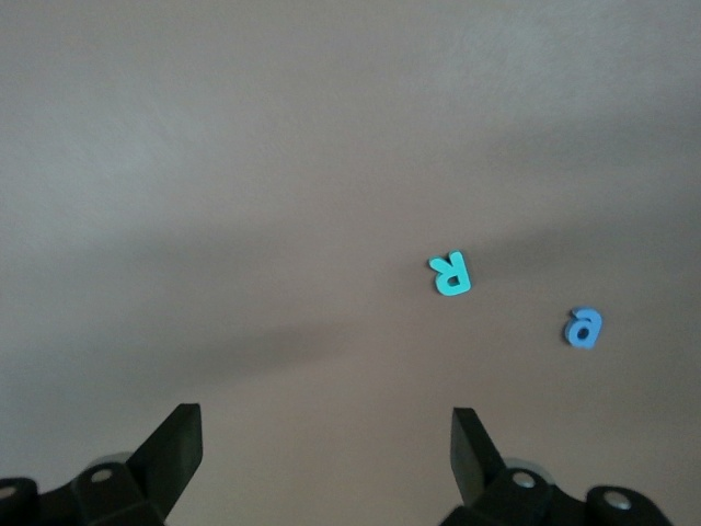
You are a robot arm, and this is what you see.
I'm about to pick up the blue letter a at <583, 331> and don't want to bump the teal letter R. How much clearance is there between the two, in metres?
0.088
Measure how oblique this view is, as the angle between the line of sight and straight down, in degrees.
15
